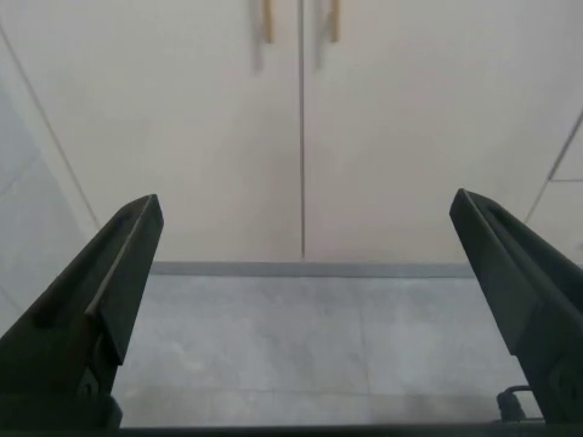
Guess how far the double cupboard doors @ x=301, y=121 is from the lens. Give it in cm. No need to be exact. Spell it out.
Fifty-nine centimetres
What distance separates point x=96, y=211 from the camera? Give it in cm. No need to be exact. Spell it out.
Seventy centimetres
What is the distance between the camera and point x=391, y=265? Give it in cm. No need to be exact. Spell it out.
Eighty-six centimetres
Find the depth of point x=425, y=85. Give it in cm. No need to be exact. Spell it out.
Fifty-five centimetres
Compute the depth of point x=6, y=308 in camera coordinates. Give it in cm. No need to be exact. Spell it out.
Fifty-six centimetres
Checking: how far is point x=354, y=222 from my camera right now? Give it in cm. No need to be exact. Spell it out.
Seventy-three centimetres
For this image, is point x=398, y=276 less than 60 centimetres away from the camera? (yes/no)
No
